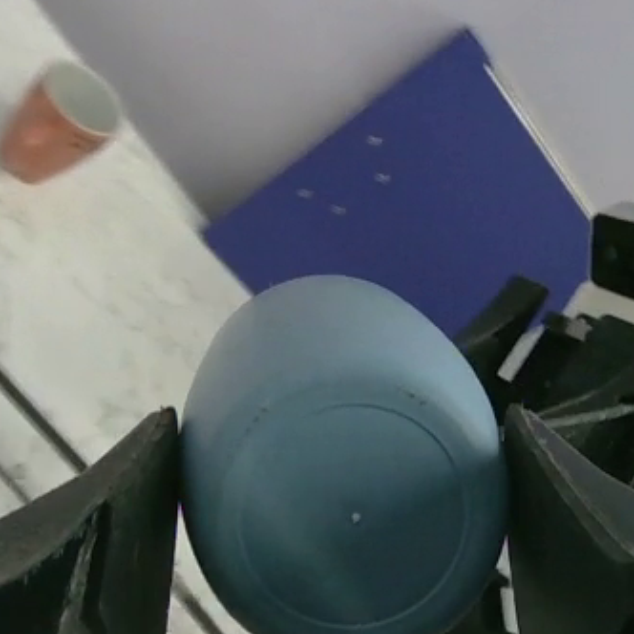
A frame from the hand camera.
the light blue mug seen at (342, 497) is the destination; in depth from the camera, the salmon-pink mug seen at (67, 115) goes closer
For the light blue mug seen at (342, 497) versus the salmon-pink mug seen at (67, 115) in the camera frame, the vertical direction is down.
If the robot picked up the light blue mug seen at (342, 497), it would carry it to the salmon-pink mug seen at (67, 115) by moving it to the left in the frame.
